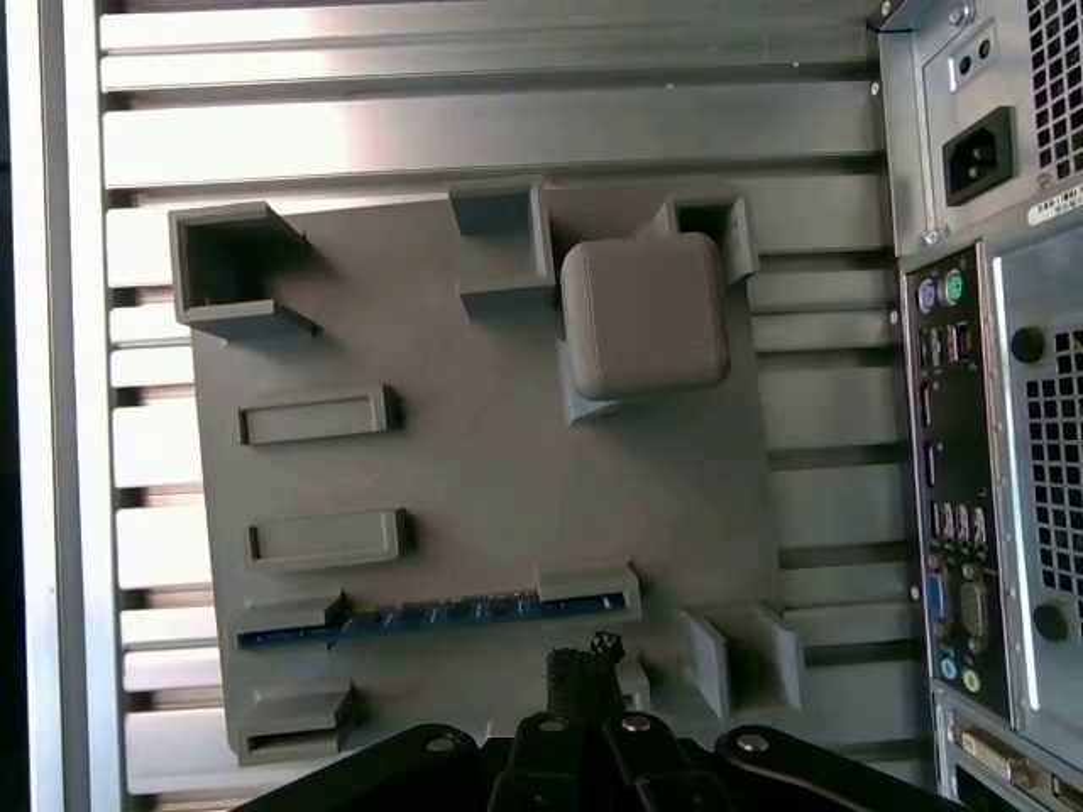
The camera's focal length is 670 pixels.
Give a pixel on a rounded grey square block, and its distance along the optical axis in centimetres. (643, 313), 12 centimetres
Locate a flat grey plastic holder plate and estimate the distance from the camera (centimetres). (474, 491), 26 centimetres
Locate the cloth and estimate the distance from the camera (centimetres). no cloth in view
